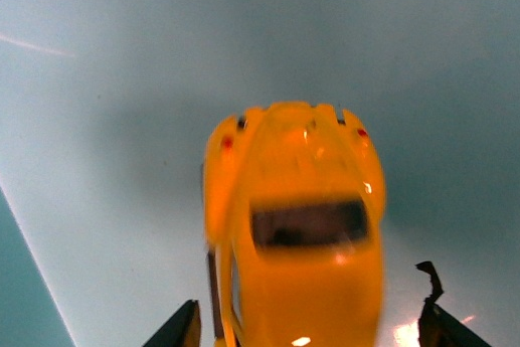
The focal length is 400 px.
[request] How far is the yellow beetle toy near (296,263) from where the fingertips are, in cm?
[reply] 2.3 cm
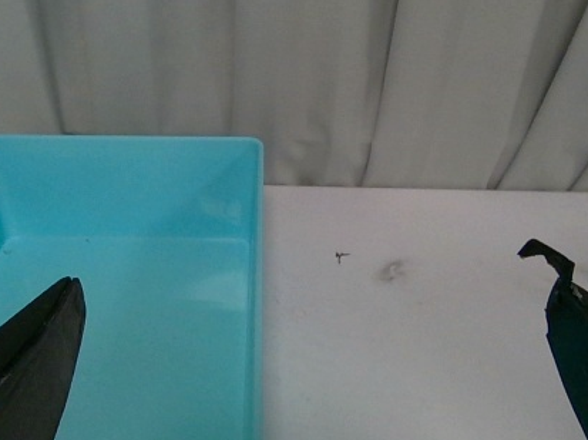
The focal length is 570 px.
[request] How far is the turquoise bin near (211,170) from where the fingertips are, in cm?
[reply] 38.4 cm
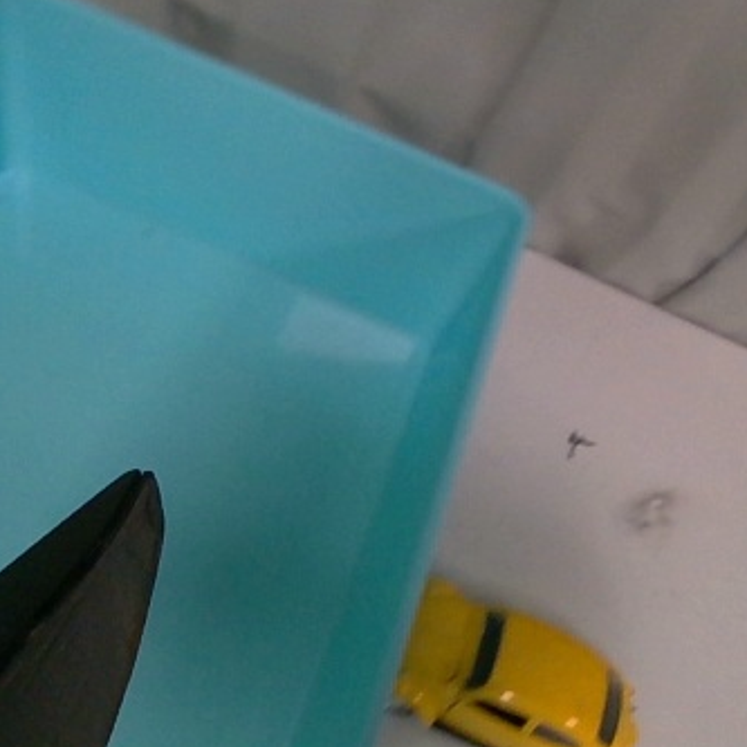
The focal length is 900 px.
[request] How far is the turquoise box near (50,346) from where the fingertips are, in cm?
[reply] 32.5 cm
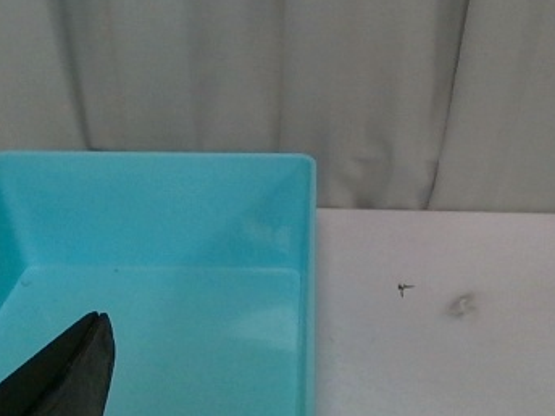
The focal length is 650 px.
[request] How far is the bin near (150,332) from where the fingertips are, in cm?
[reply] 38.6 cm
